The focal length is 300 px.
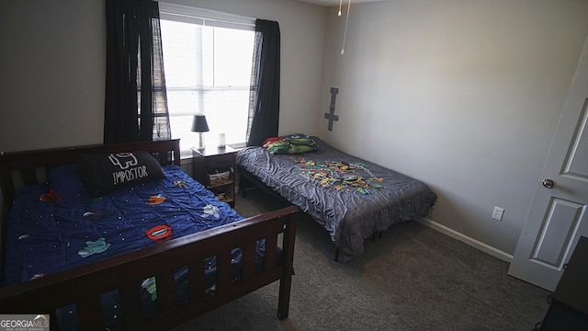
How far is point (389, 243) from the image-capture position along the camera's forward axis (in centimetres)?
288

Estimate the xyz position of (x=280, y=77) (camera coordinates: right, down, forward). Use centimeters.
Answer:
(-17, -109, 375)

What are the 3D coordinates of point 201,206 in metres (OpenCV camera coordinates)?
(-0.67, 0.30, 2.20)

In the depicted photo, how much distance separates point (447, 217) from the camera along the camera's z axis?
3.08 metres

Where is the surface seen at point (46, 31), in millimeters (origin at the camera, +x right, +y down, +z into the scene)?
(-1869, -1009, 2283)

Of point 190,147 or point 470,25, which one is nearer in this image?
point 470,25

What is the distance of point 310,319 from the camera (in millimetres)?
1951

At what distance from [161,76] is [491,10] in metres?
2.93

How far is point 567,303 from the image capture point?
126 cm

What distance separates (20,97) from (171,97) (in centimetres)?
115

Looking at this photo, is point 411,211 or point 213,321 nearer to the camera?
point 213,321

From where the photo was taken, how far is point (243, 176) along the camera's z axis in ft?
11.7

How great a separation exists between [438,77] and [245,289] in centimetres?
261

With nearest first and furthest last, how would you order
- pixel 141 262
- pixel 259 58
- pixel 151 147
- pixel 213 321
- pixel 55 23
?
pixel 141 262 → pixel 213 321 → pixel 55 23 → pixel 151 147 → pixel 259 58

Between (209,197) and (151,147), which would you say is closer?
(209,197)

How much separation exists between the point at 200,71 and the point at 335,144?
1958 millimetres

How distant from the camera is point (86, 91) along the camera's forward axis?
100 inches

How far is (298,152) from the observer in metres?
3.66

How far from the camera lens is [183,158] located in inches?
126

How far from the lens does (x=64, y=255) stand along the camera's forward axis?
1.57 metres

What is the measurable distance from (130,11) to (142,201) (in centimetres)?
162

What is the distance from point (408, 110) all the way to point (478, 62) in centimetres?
77

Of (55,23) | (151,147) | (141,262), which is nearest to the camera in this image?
(141,262)
